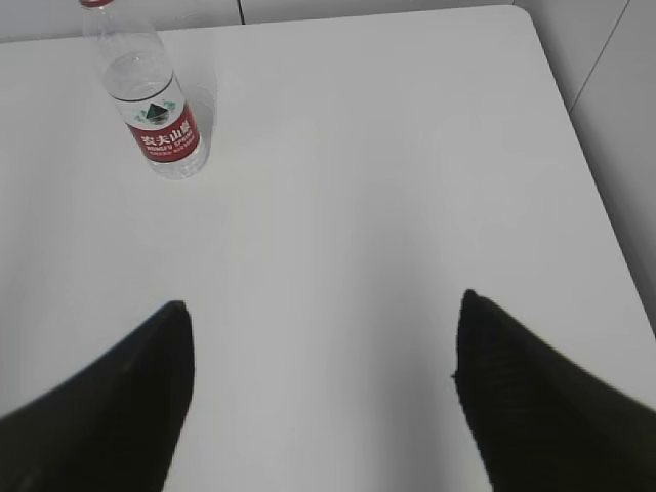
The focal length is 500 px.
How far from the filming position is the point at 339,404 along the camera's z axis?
0.429 metres

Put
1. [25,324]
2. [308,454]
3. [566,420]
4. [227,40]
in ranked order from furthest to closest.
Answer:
[227,40] > [25,324] > [308,454] > [566,420]

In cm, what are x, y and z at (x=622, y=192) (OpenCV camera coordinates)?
(31.0, -3.7, 53.8)

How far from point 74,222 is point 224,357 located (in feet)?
0.737

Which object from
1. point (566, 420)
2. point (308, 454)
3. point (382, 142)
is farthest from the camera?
point (382, 142)

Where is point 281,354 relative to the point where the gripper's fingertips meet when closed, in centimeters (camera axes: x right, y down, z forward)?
(-4.3, 8.9, 33.2)

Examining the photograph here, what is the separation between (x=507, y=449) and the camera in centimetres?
9.5

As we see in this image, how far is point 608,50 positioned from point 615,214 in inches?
6.90

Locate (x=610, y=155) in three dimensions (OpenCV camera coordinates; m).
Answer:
(0.306, -0.079, 0.554)

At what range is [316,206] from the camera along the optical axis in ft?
1.739

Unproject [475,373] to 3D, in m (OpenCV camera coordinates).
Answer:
(0.031, 0.032, 0.109)

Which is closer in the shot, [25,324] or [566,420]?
[566,420]

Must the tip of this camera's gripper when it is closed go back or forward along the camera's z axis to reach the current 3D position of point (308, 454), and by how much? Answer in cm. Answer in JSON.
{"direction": "forward", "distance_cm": 28.9}

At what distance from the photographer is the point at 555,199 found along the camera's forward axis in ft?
1.718

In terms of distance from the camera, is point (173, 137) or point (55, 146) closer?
point (173, 137)

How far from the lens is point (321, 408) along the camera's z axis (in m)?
0.428

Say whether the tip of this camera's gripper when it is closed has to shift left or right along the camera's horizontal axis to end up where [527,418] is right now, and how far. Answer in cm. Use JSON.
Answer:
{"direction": "right", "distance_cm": 3.4}

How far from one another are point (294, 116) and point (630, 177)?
0.367 m

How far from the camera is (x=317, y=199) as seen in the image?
0.534m

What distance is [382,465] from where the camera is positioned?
0.404 meters

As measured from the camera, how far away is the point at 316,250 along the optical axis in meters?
0.504

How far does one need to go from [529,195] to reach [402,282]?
0.169 m

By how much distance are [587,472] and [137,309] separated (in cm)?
46.9

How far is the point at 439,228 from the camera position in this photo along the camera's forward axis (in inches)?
20.17

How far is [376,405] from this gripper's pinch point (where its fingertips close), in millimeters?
333

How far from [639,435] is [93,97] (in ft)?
2.187

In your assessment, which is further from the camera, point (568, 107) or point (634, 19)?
point (568, 107)
